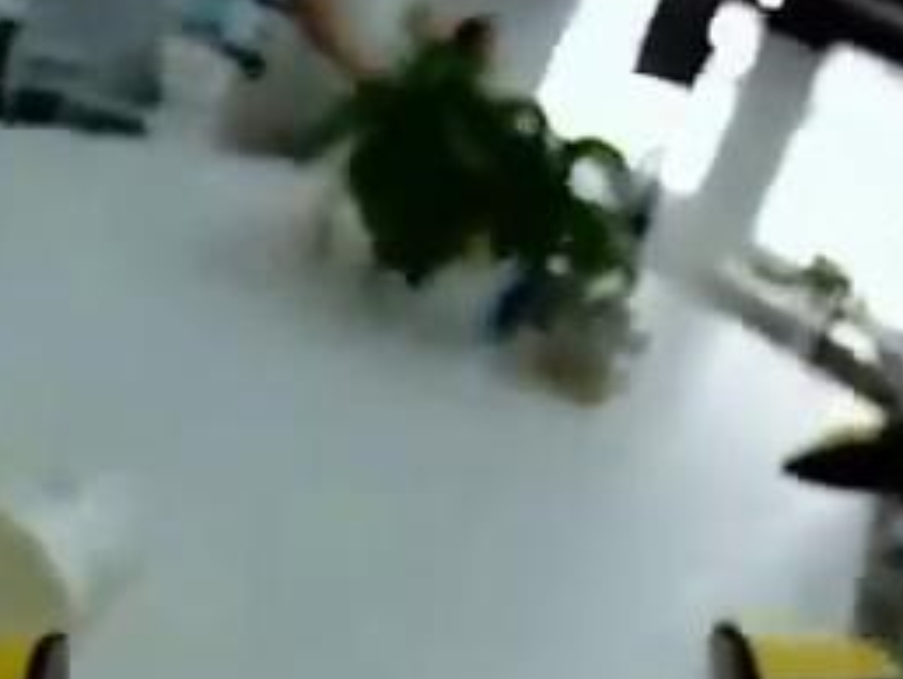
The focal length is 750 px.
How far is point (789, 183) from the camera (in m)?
4.523
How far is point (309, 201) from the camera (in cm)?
121.2
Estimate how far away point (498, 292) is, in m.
0.852
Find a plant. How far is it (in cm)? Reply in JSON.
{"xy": [460, 173], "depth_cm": 73.5}
